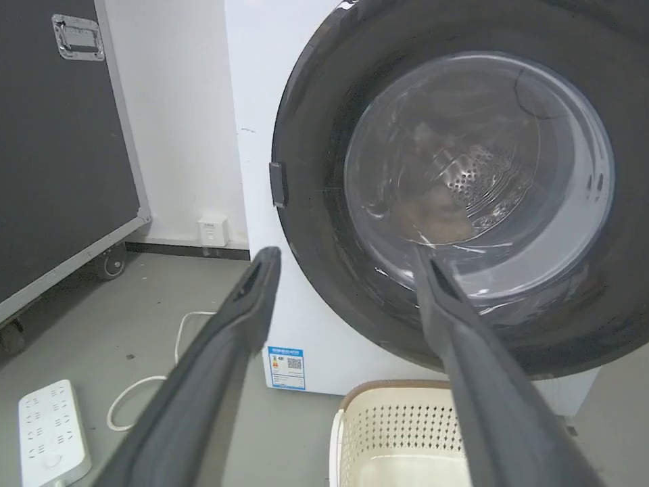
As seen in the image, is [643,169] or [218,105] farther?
[218,105]

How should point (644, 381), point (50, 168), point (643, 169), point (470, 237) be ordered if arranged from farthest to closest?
point (50, 168) → point (644, 381) → point (470, 237) → point (643, 169)

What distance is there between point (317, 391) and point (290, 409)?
66mm

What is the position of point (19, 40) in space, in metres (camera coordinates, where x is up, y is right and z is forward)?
(0.447, -0.672, 0.722)

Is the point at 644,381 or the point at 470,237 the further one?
the point at 644,381

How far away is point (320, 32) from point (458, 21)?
14.7 cm

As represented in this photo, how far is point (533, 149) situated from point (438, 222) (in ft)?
0.545

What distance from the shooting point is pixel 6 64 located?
0.706 metres

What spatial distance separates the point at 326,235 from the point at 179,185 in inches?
34.38

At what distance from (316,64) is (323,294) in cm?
31.9

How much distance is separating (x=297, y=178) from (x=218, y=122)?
2.378 feet

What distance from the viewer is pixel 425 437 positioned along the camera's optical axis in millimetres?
568

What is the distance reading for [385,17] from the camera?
327 mm

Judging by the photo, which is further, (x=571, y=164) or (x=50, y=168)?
(x=50, y=168)

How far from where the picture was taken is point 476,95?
1.323 ft

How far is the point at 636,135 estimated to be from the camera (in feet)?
1.078

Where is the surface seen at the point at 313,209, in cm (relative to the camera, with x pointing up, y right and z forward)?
(4.8, -1.5, 46.9)

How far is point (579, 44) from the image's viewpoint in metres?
0.315

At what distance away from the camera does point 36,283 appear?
0.828 meters

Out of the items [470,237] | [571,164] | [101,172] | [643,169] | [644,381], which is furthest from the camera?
[101,172]

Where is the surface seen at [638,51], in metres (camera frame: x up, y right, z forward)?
(0.195, 0.316, 0.290)

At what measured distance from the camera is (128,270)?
3.981 feet

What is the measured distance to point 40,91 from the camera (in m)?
0.792
